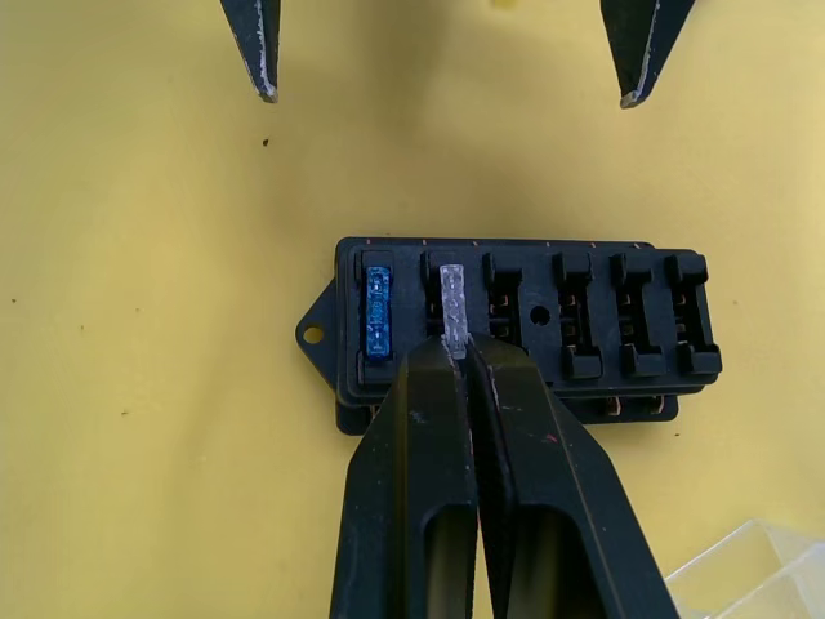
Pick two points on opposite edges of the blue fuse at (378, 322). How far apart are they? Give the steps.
Real span ~ 2.1 cm
Endpoints: (378, 266), (378, 360)
Apparent span = 360 - 266 = 94 px
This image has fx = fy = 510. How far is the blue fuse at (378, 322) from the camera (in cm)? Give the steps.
Depth = focal length * real span / apparent span = 510 * 2.1 / 94 = 11.4 cm
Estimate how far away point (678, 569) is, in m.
0.138
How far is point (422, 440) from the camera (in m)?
0.064
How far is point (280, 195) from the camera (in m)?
0.141
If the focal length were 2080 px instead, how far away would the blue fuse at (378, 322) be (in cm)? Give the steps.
Depth = focal length * real span / apparent span = 2080 * 2.1 / 94 = 46.5 cm
